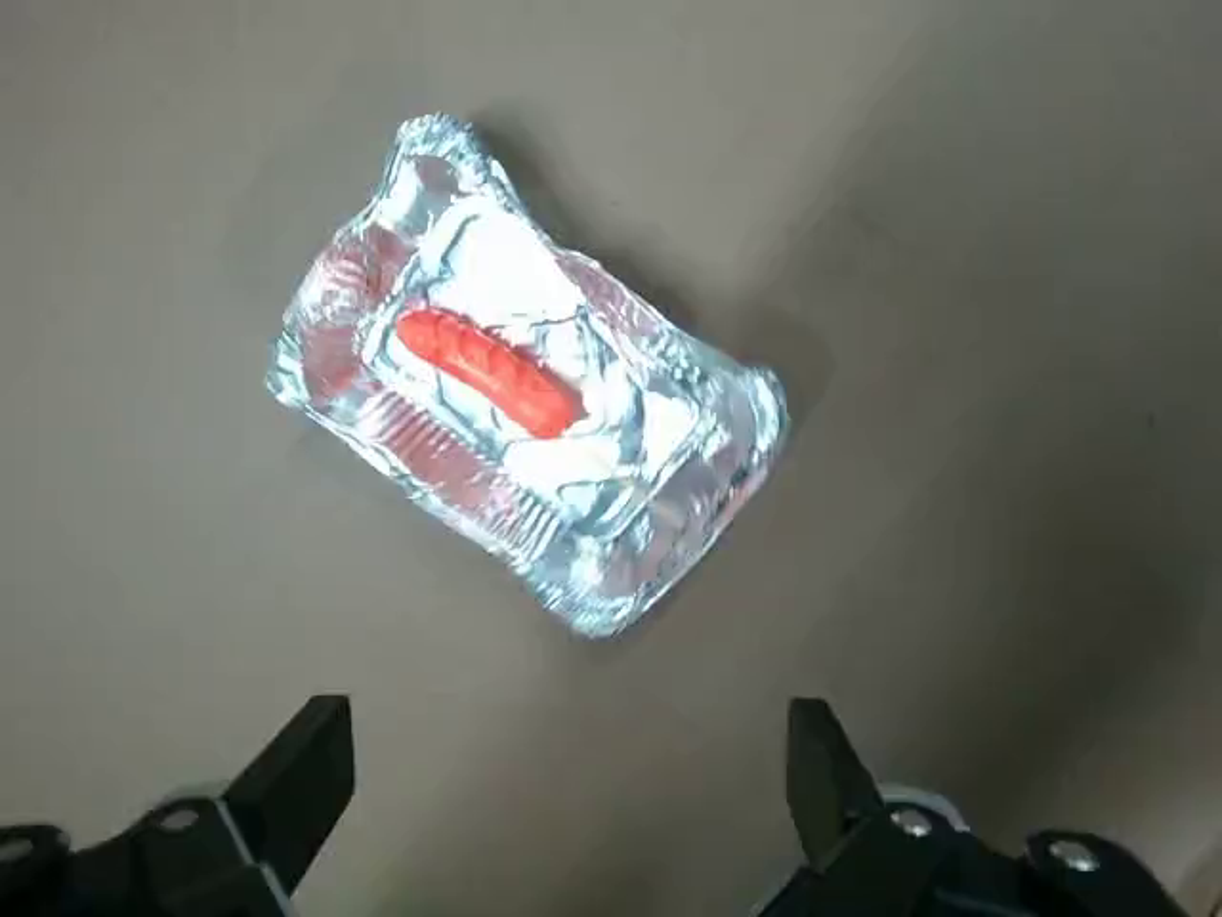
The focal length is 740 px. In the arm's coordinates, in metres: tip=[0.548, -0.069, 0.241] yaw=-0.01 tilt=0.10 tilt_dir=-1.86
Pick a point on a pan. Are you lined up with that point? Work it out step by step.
Pan: pixel (631, 507)
Where the gripper would land: (617, 466)
Gap right in the picture ≈ 0.007 m
Gap up in the picture ≈ -0.021 m
Picture right, in the arm's axes = (cos(yaw), sin(yaw)) = (cos(-0.01), sin(-0.01)) = (1.000, -0.010)
Picture up, in the arm's axes = (-sin(yaw), cos(yaw)) = (0.010, 1.000)
Move = gap right × picture right + gap up × picture up = 0.007 × (1.000, -0.010) + (-0.021) × (0.010, 1.000) = (0.007, -0.021) m
New position = tip + move = (0.548, -0.069) + (0.007, -0.021) = (0.555, -0.090) m
Length of the move = √(0.007² + (-0.021)²) = 0.022 m
Lined up (within 0.02 m)? 0.022 ≥ 0.02, so no
